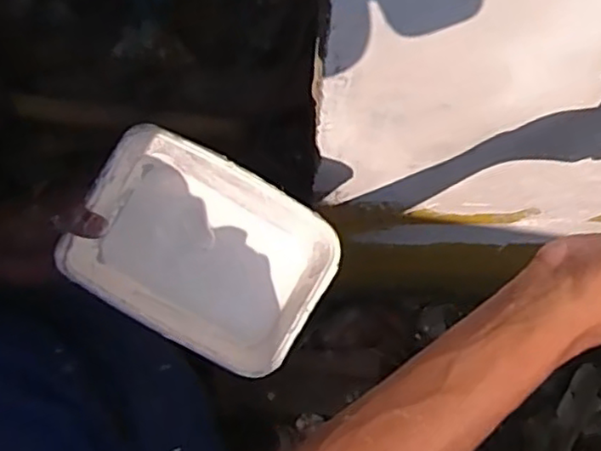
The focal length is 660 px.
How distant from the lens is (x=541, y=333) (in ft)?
1.061

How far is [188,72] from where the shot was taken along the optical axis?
1595 mm

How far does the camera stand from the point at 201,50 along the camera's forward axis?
1609 mm

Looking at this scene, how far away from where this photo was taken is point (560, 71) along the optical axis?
41.1 centimetres

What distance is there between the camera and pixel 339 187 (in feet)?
2.171

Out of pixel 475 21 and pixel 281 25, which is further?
pixel 281 25

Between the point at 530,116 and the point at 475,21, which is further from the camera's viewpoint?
the point at 530,116

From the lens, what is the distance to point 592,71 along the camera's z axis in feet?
1.344

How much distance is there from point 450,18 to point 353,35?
0.053 metres

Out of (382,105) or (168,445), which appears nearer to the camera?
(382,105)

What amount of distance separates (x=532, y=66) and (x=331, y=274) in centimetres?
18.7

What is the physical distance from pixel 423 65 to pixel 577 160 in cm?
23.5

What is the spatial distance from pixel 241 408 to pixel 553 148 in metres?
0.552

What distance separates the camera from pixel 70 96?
157.8 centimetres

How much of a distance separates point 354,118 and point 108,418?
0.903 feet

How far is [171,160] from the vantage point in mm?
496

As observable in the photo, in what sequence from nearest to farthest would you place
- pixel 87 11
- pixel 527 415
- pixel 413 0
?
1. pixel 413 0
2. pixel 527 415
3. pixel 87 11

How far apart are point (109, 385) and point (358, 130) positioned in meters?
0.266

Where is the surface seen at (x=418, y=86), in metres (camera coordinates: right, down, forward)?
(0.077, -0.091, 0.434)

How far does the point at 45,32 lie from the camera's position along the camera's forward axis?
1650 millimetres

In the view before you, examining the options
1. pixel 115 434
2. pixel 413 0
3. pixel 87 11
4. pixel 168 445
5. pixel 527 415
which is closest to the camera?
pixel 413 0

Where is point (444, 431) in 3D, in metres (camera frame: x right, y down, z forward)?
(0.074, 0.106, 0.344)

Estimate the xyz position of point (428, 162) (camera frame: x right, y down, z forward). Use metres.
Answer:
(0.112, -0.054, 0.579)
